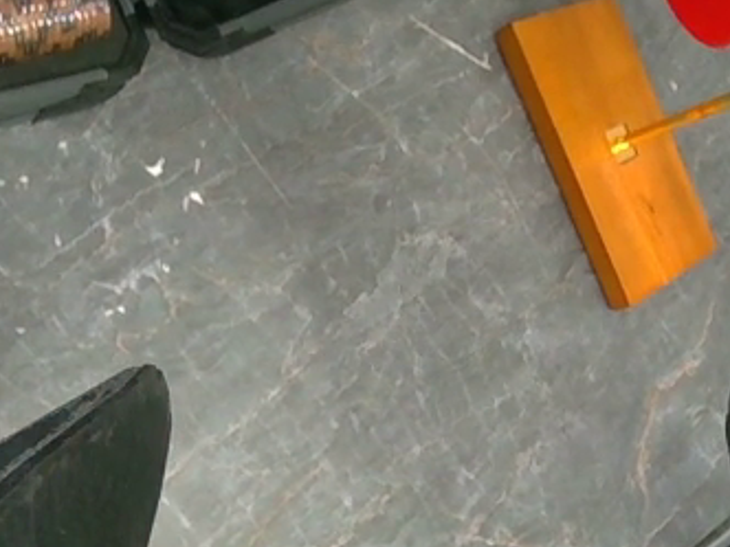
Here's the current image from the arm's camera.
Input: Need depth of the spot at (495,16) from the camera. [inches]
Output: Approximately 25.8 inches.
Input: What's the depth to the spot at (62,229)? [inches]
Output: Approximately 18.4 inches.
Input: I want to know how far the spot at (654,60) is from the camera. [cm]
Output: Approximately 74.6 centimeters.
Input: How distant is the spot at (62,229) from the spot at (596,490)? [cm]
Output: Approximately 37.5 centimeters.
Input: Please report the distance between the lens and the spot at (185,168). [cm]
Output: Approximately 50.7 centimeters.
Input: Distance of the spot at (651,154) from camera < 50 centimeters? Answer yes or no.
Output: No.
